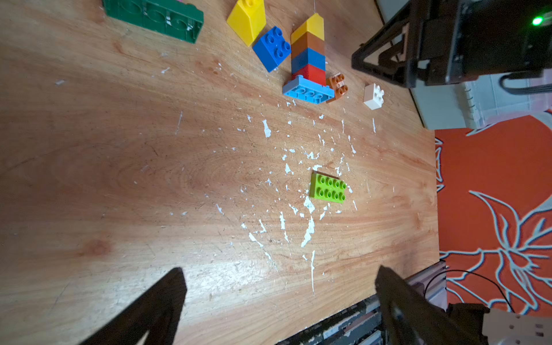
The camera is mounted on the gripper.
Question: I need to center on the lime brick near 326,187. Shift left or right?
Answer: Right

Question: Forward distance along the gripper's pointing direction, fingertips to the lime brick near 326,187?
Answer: 6.6 in

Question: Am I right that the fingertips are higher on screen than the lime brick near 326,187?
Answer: No

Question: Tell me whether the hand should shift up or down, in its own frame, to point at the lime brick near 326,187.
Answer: Down

